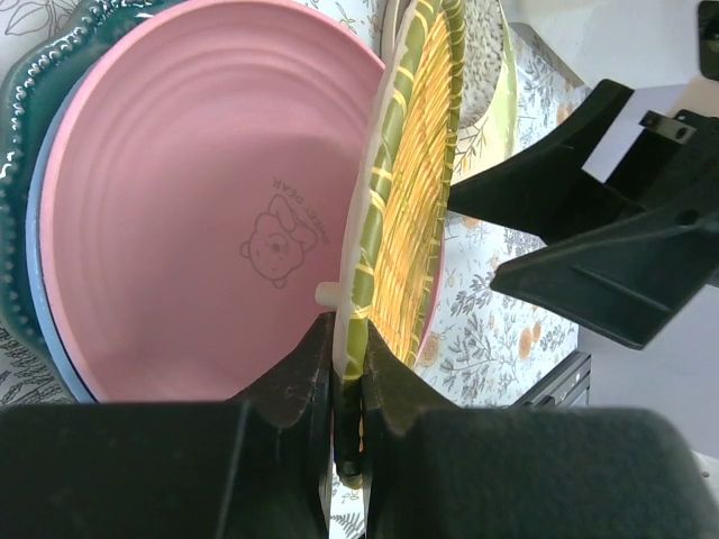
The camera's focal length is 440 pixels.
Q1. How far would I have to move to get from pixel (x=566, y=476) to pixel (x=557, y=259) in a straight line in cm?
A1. 18.1 centimetres

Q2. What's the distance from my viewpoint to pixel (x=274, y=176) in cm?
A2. 20.2 centimetres

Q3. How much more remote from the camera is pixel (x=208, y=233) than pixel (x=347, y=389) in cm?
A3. 7.8 centimetres

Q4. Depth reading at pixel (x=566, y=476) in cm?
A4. 3.1 centimetres

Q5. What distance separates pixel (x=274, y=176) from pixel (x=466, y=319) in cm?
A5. 27.4 centimetres

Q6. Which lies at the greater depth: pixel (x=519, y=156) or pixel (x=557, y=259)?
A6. Pixel (x=519, y=156)

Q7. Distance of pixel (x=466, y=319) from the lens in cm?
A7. 41.7 centimetres

